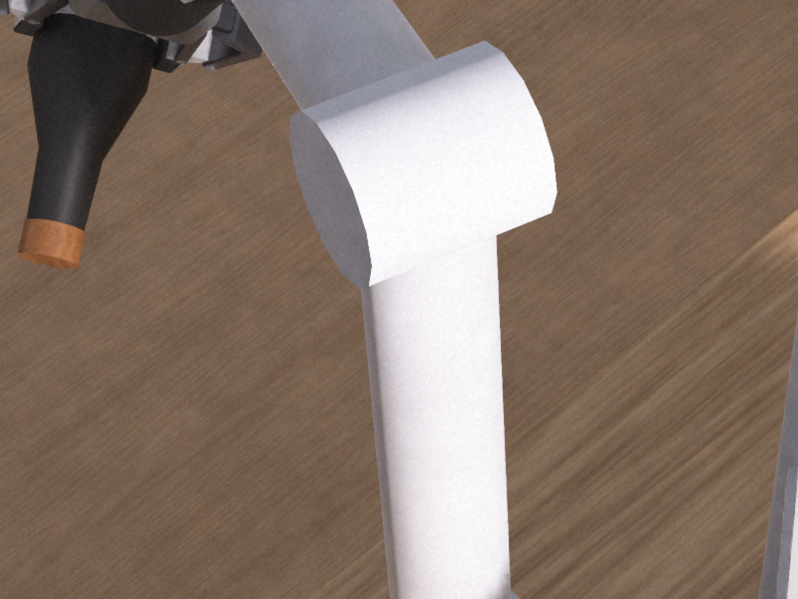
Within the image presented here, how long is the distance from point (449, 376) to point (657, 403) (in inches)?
16.18

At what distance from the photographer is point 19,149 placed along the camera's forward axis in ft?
8.208

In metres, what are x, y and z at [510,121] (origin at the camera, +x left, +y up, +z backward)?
(-0.038, 0.060, -0.950)

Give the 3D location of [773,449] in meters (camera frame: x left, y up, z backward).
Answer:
(-0.186, -0.074, -1.395)

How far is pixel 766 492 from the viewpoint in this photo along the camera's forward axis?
54.30 inches

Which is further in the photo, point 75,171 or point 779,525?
point 75,171

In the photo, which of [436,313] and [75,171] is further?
[75,171]

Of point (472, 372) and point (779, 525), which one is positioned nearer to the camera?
point (472, 372)

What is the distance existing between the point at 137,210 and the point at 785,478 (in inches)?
51.51

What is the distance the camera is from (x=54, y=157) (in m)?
1.361

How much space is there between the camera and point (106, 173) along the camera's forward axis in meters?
2.481

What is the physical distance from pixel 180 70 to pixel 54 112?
1.204 metres

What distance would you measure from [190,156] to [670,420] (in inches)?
45.10

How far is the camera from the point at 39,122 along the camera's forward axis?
1368 mm

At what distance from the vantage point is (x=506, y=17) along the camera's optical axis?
259.1 centimetres

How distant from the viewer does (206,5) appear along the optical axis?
1.202 m

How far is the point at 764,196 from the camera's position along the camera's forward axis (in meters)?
2.446

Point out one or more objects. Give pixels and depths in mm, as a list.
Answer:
- bottle [77, 124]: 1359 mm
